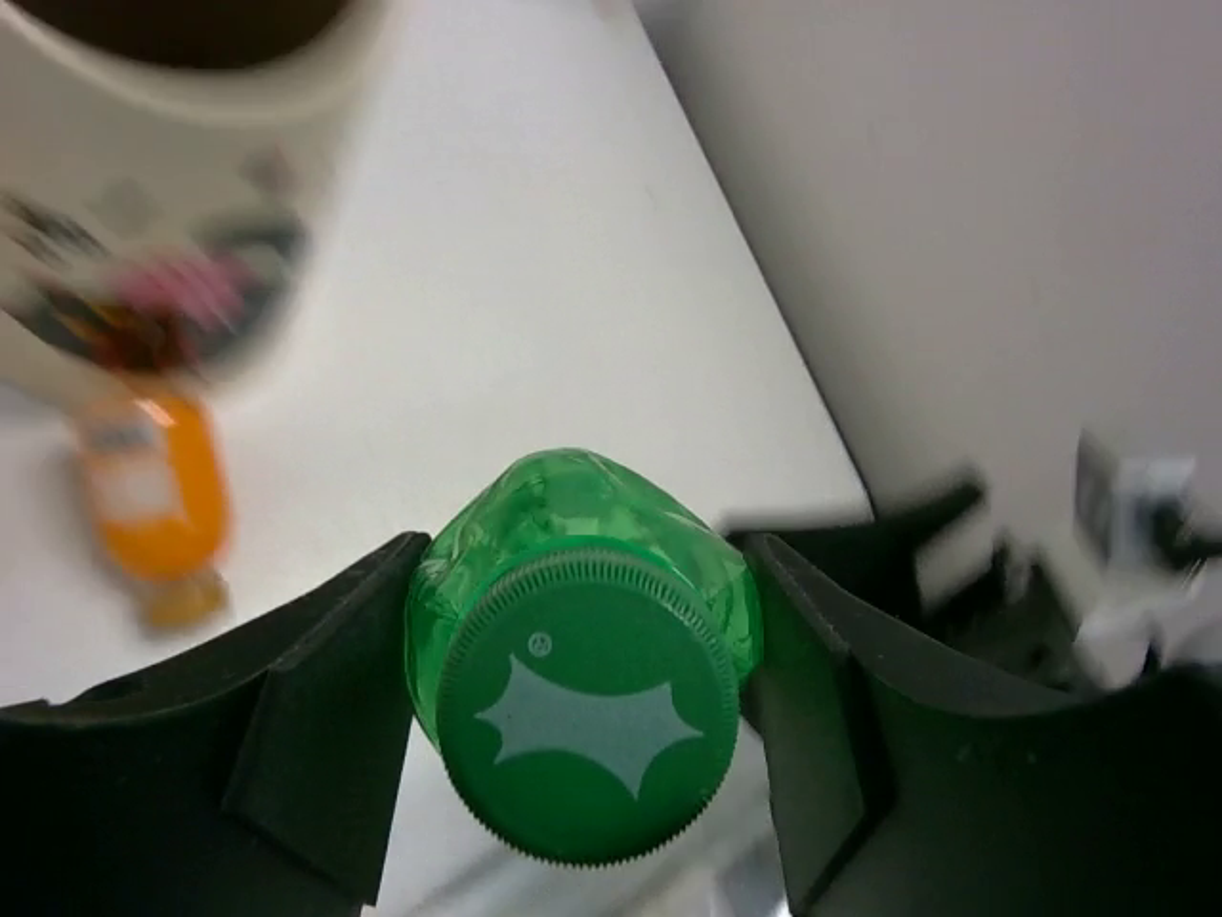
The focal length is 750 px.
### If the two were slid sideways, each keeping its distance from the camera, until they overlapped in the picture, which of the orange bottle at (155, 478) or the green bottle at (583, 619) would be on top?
the green bottle

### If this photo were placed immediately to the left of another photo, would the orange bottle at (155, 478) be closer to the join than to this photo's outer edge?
no

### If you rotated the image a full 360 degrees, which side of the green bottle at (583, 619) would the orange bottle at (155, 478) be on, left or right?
left

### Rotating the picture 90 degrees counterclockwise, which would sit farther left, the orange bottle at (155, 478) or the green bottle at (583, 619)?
the orange bottle

